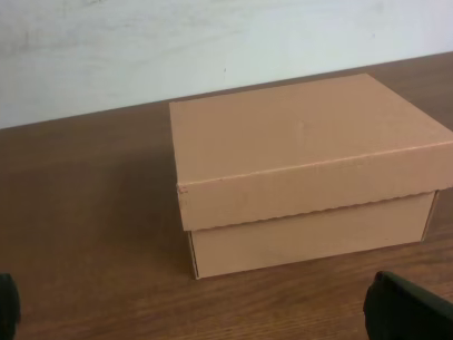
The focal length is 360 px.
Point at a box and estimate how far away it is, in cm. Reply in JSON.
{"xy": [316, 162], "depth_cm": 24.0}
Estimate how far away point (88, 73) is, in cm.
58.1
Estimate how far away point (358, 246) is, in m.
0.296
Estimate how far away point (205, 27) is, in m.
0.568
